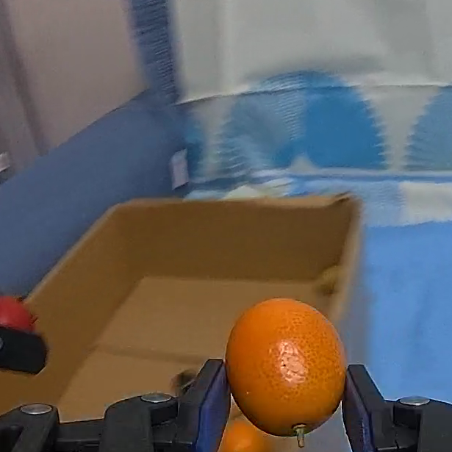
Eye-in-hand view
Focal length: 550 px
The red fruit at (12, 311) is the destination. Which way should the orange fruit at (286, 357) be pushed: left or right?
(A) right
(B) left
(B) left

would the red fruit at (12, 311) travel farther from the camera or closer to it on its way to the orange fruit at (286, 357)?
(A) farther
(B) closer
(B) closer

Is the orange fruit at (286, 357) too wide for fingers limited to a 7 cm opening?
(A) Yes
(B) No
(B) No

